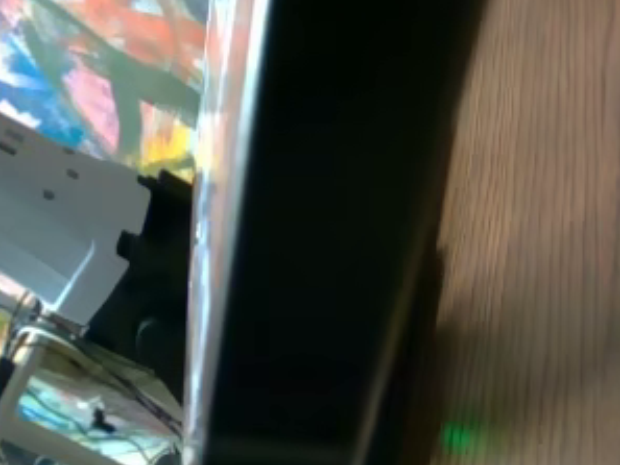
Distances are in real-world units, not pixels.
| line length the spot at (90,272) to the spot at (53,119) | 38 inches |
| line length the spot at (109,99) to the spot at (261,261) | 43 inches |
| line length the spot at (19,149) to the spot at (566,363) | 10 inches |
| farther one between the spot at (53,119) and the spot at (566,363) | the spot at (53,119) |
| the spot at (19,149) z-depth | 11 inches |
| the spot at (581,315) distance to camera | 12 inches |
| the spot at (261,261) depth | 2 inches |
